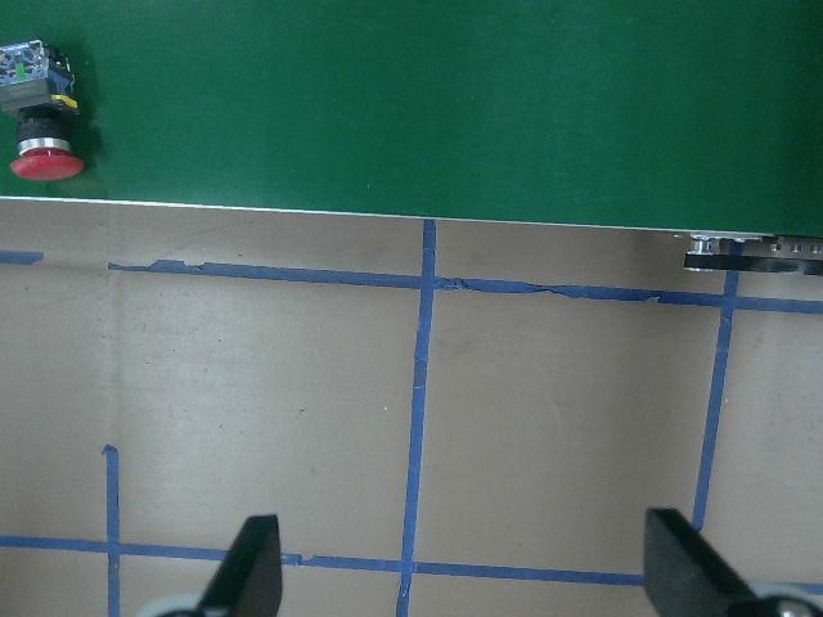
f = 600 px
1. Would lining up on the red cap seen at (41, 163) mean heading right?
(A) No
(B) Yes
A
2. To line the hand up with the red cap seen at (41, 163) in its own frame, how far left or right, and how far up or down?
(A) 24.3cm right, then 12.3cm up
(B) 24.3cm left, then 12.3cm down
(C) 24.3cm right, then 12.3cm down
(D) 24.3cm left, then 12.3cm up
D
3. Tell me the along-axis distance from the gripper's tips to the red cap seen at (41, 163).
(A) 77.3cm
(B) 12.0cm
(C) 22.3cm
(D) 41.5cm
C
